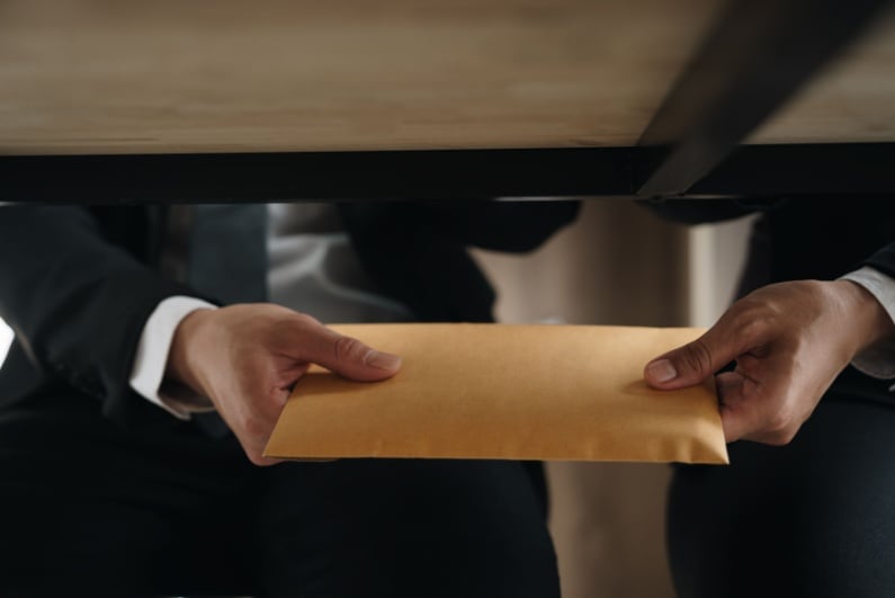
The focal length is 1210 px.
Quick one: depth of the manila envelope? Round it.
Roughly 67 cm.
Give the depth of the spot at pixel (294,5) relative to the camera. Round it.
It's about 51 cm away.
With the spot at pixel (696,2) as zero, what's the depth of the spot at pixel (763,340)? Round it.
Looks like 21 cm.
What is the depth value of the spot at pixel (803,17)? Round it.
The camera is 46 cm from the spot at pixel (803,17).
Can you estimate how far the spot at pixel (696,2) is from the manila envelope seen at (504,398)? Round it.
Roughly 25 cm in a straight line.
